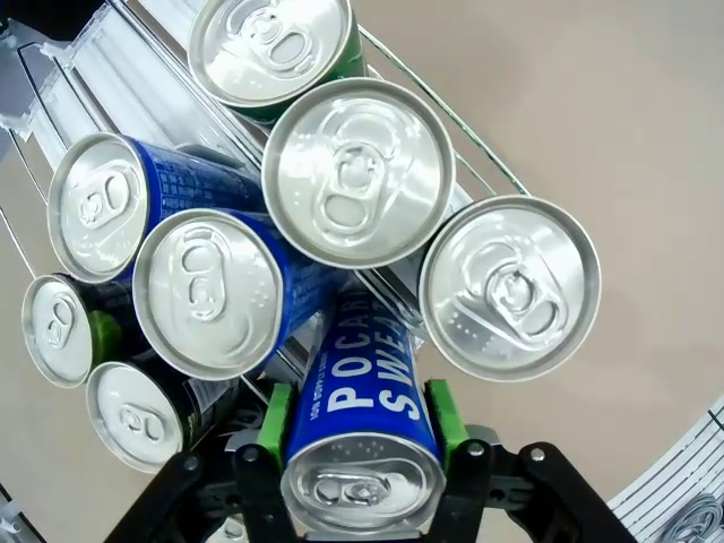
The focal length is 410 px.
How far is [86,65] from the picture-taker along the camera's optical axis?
0.815 feet

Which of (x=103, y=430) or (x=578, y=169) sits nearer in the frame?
(x=103, y=430)

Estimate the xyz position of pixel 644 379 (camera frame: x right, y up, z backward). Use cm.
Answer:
(20.8, -7.8, -24.3)

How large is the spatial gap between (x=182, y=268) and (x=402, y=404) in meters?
0.076

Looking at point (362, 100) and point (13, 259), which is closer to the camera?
point (362, 100)

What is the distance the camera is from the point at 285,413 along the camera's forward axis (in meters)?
0.128

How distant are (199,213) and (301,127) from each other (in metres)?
0.038

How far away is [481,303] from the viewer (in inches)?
4.21

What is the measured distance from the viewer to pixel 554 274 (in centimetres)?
10.5

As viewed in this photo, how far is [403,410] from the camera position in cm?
11.1

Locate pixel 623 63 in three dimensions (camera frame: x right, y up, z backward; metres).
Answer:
(0.183, 0.147, -0.216)

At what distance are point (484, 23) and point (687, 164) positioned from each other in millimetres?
177

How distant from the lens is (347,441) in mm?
99

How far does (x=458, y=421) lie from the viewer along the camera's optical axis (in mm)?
119

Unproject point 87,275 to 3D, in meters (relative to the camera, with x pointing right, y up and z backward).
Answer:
(-0.095, 0.000, -0.118)

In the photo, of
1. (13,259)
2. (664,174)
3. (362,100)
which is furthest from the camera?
(13,259)

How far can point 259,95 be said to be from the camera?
10.8cm

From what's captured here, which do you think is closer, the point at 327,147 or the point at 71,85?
the point at 327,147

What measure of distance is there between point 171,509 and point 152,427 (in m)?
0.074

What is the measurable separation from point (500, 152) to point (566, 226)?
14.9 centimetres

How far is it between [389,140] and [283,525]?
0.098 m

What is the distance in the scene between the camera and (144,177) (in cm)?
11.0

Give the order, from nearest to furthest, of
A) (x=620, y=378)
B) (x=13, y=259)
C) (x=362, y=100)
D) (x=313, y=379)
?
(x=362, y=100) → (x=313, y=379) → (x=620, y=378) → (x=13, y=259)
